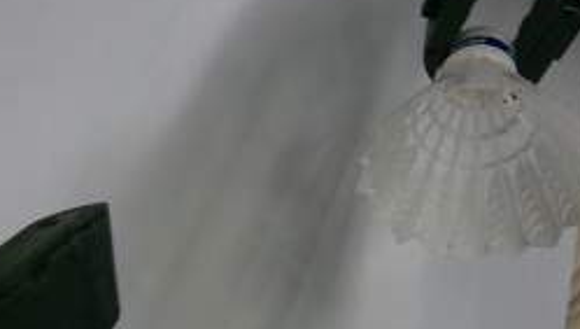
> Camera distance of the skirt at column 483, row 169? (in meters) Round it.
It's 0.16 meters away.
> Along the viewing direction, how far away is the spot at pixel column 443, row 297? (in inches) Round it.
Maybe 9 inches.
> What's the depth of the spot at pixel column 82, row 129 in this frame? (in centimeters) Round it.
Approximately 26 centimeters.
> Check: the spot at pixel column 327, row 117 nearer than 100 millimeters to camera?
No
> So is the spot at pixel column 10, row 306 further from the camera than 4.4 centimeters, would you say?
Yes
